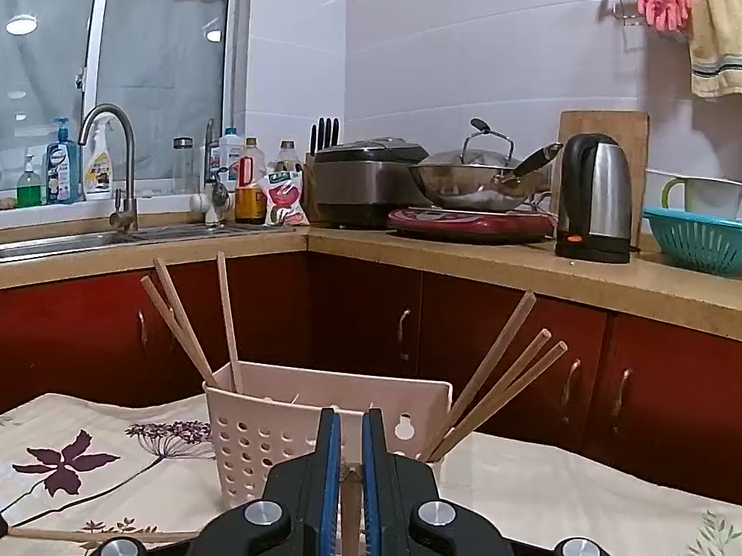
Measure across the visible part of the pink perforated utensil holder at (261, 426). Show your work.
Physical size ~ 17.7 cm
Edges: (212, 441), (424, 380)
Apparent size = sqrt((424 - 212)**2 + (441 - 380)**2) = 221 px
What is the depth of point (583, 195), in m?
0.712
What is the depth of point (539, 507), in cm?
40.7
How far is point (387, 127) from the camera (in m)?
1.608
